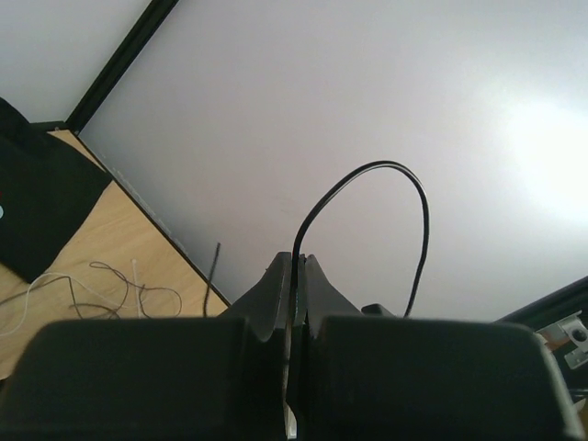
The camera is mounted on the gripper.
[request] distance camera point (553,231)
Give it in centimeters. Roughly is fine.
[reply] Depth: 73 centimeters.
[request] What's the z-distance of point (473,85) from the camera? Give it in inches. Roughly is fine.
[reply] 27 inches from the camera.
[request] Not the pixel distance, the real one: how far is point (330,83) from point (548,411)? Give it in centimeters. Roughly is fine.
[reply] Around 77 centimeters.
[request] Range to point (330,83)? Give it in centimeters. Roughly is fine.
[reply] Estimated at 73 centimeters.
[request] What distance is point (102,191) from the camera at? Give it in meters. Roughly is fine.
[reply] It's about 0.79 meters away.
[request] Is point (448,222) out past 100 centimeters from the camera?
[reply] No
